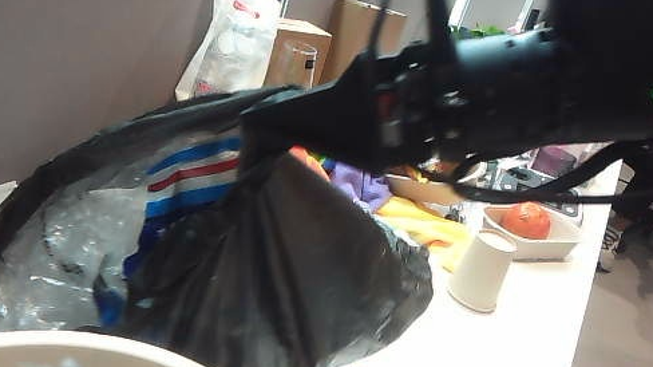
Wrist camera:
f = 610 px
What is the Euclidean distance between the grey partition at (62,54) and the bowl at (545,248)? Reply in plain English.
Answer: Around 82 cm.
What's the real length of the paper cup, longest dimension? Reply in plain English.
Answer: I'd put the paper cup at 11 cm.
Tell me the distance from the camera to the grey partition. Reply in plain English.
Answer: Close to 77 cm.
